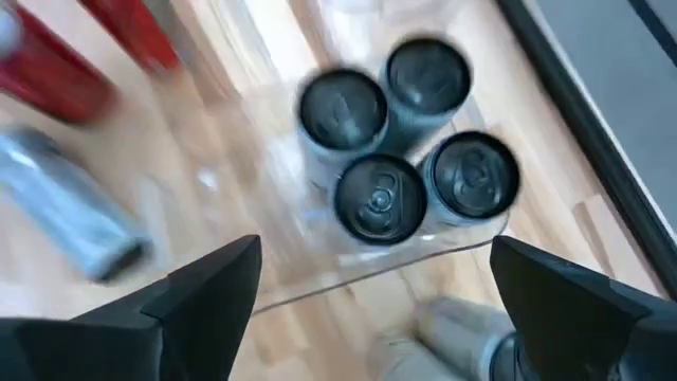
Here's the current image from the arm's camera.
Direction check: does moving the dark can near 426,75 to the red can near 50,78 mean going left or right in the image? left
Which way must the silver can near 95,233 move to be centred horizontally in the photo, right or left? right
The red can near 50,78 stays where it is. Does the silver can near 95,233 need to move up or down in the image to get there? up
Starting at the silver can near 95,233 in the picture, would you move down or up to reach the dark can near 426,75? up
